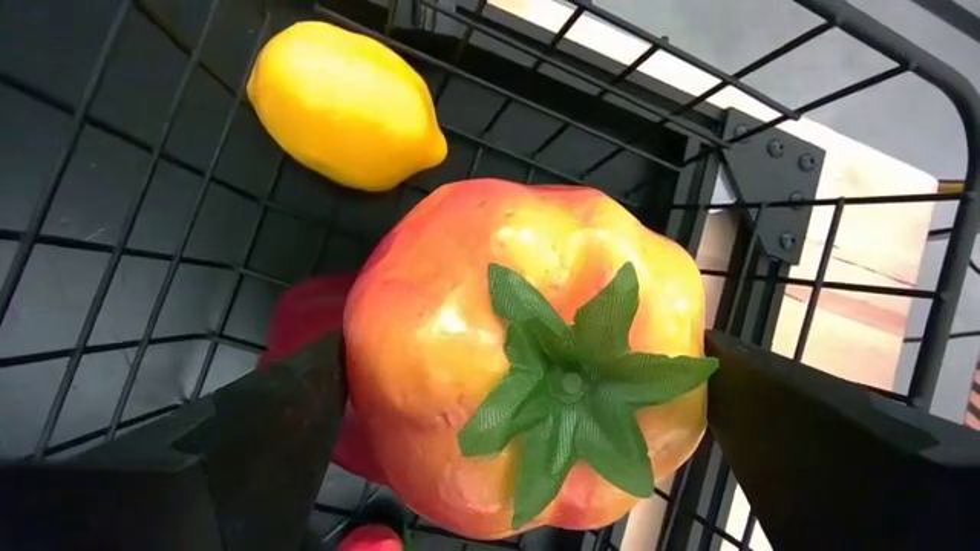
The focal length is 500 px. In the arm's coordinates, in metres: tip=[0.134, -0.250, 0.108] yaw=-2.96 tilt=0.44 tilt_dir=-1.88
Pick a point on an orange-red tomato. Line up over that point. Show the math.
Orange-red tomato: pixel (521, 360)
Where the gripper would land: (537, 359)
Gap right in the image ~ -0.010 m
Gap up in the image ~ 0.003 m
Image right, in the arm's axes = (cos(yaw), sin(yaw)) = (cos(-2.96), sin(-2.96)) = (-0.984, -0.181)
Image up, in the arm's axes = (-sin(yaw), cos(yaw)) = (0.181, -0.984)
Move = gap right * image right + gap up * image up = -0.010 * (-0.984, -0.181) + 0.003 * (0.181, -0.984) = (0.010, -0.001) m
Goal = tip + move = (0.134, -0.250) + (0.010, -0.001) = (0.144, -0.251) m
Length of the move = sqrt(0.010**2 + (-0.001)**2) = 0.010 m
Lined up before moving (within 0.02 m)? 0.010 < 0.02, so yes
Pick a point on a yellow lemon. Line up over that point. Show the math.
Yellow lemon: pixel (345, 104)
Where the gripper would land: (537, 359)
Gap right in the image ~ -0.045 m
Gap up in the image ~ 0.076 m
Image right, in the arm's axes = (cos(yaw), sin(yaw)) = (cos(-2.96), sin(-2.96)) = (-0.984, -0.181)
Image up, in the arm's axes = (-sin(yaw), cos(yaw)) = (0.181, -0.984)
Move = gap right * image right + gap up * image up = -0.045 * (-0.984, -0.181) + 0.076 * (0.181, -0.984) = (0.058, -0.067) m
Goal = tip + move = (0.134, -0.250) + (0.058, -0.067) = (0.192, -0.317) m
Length of the move = sqrt(0.058**2 + (-0.067)**2) = 0.089 m
Lined up before moving (within 0.02 m)? 0.089 >= 0.02, so no
